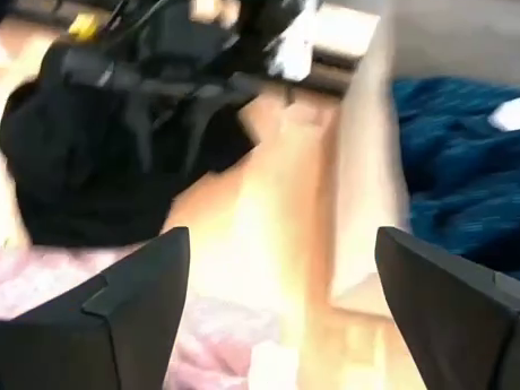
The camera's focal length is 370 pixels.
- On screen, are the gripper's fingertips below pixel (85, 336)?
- no
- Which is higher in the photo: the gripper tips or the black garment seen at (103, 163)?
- the black garment seen at (103, 163)
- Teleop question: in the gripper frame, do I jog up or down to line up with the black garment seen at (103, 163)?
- down
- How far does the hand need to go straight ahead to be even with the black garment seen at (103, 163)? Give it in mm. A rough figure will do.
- 291 millimeters
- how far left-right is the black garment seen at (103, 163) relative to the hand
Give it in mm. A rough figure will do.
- 173 millimeters to the left
